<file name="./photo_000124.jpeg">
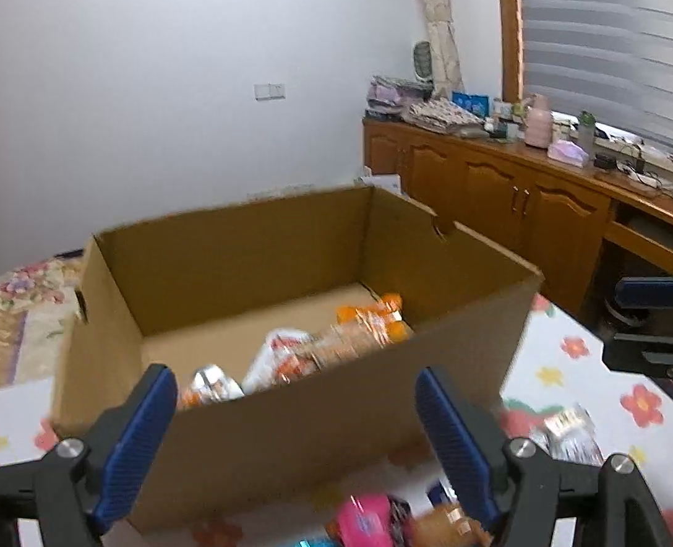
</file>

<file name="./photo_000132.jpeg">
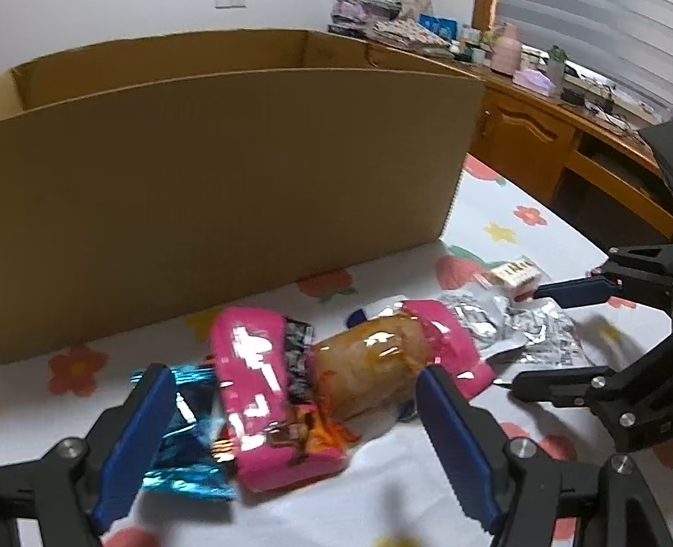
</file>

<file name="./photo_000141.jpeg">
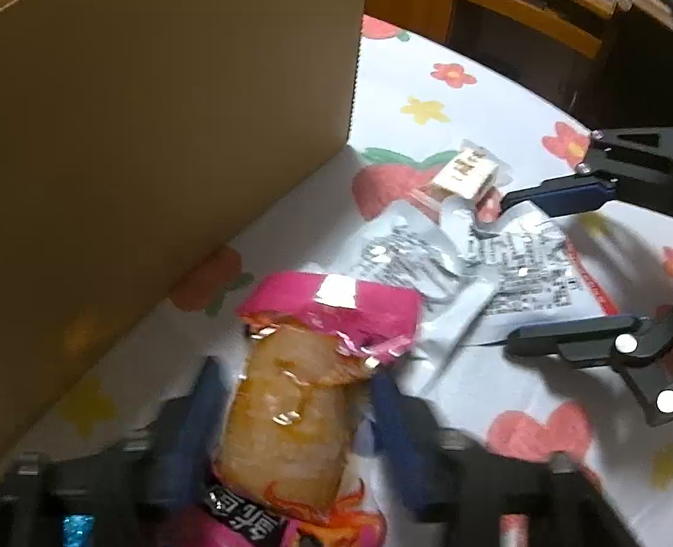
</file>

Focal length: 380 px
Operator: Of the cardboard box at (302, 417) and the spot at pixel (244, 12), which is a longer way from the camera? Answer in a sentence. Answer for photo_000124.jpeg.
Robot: When the cardboard box at (302, 417) and the spot at pixel (244, 12) are compared by camera distance, the farther is the spot at pixel (244, 12).
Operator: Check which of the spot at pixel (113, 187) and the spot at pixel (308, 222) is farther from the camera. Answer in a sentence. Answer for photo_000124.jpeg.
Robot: Of the spot at pixel (113, 187) and the spot at pixel (308, 222), the one farther from the camera is the spot at pixel (113, 187).
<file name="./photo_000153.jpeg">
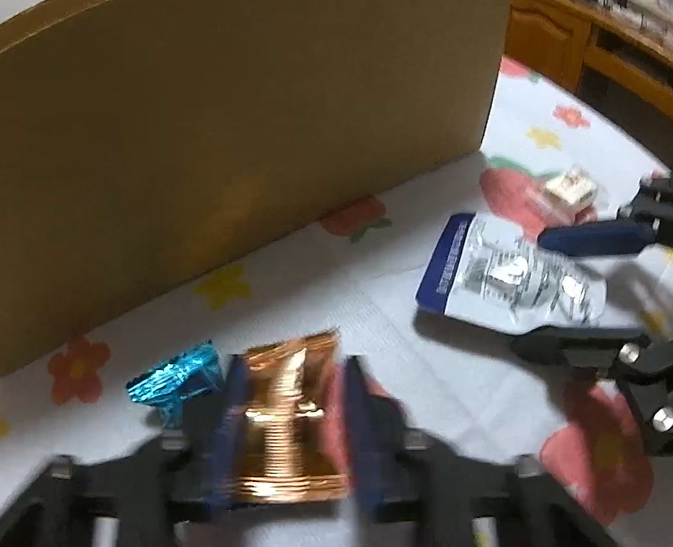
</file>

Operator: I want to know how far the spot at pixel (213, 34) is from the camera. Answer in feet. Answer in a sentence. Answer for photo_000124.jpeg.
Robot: In camera coordinates, the spot at pixel (213, 34) has a depth of 4.8 feet.
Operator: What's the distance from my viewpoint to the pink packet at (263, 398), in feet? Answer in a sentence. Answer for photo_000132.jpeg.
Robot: Relative to the camera, the pink packet at (263, 398) sits at a depth of 0.4 feet.
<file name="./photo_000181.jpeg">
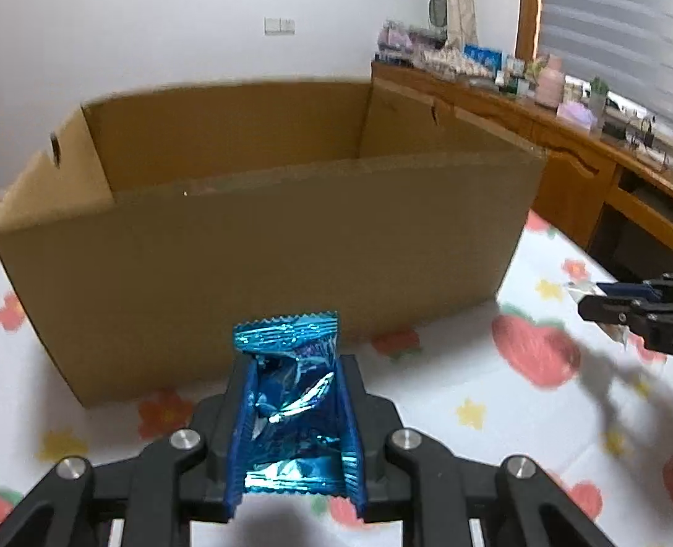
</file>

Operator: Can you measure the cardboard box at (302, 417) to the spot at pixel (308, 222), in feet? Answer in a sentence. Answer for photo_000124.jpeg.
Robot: The real-world distance between the cardboard box at (302, 417) and the spot at pixel (308, 222) is approximately 0.8 feet.
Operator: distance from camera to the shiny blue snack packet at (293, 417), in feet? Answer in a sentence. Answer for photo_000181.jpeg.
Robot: The z-distance from the camera to the shiny blue snack packet at (293, 417) is 0.3 feet.
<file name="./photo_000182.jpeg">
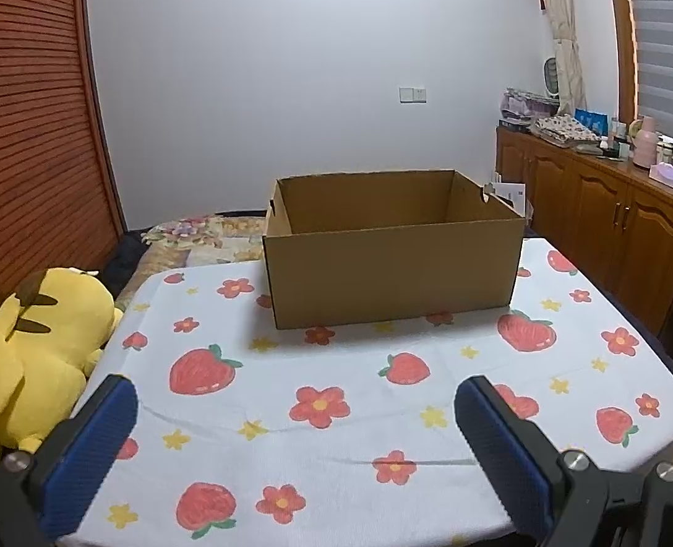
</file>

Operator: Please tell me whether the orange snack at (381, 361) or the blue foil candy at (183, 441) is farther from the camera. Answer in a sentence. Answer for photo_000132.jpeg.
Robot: Of the orange snack at (381, 361) and the blue foil candy at (183, 441), the one with the larger depth is the orange snack.
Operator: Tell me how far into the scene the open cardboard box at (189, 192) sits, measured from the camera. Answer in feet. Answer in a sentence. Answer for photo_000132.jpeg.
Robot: The depth of the open cardboard box at (189, 192) is 0.5 feet.
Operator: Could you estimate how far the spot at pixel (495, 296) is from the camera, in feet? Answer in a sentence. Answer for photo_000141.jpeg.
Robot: In camera coordinates, the spot at pixel (495, 296) has a depth of 0.5 feet.
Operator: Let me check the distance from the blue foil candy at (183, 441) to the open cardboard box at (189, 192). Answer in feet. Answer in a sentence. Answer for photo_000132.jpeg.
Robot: The distance separating the blue foil candy at (183, 441) and the open cardboard box at (189, 192) is roughly 0.3 feet.
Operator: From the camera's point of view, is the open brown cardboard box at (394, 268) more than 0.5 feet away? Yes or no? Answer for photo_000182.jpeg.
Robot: Yes.
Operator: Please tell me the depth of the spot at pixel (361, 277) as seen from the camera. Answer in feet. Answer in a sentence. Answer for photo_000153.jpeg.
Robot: The camera is separated from the spot at pixel (361, 277) by 0.5 feet.
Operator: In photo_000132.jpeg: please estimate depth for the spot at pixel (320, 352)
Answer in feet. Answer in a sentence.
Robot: Relative to the camera, the spot at pixel (320, 352) sits at a depth of 0.5 feet.
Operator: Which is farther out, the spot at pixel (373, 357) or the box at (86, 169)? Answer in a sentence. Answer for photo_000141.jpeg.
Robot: From the camera's viewpoint, the farther of the spot at pixel (373, 357) and the box at (86, 169) is the spot at pixel (373, 357).
